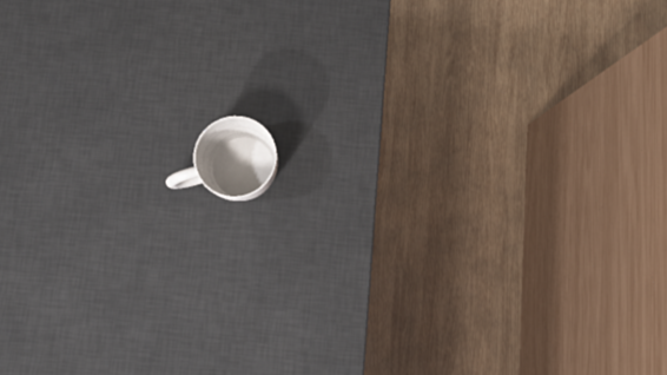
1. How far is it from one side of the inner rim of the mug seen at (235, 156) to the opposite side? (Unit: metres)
0.075
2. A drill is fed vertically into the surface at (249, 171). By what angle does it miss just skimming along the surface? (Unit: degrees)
90
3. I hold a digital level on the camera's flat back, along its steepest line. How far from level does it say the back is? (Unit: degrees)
6
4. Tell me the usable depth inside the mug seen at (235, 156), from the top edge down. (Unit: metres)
0.073
